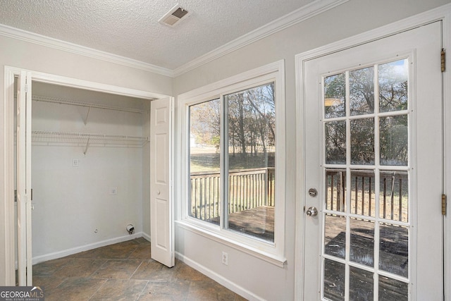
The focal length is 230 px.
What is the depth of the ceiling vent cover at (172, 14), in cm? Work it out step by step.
Edges: (164, 25), (184, 7)
Real size ≈ 22.1 cm
Size in the image = √((184 − 164)² + (25 − 7)²) = 27 px
Depth = focal length × real size / size in the image = 230 × 22.1 / 27 = 188.3 cm
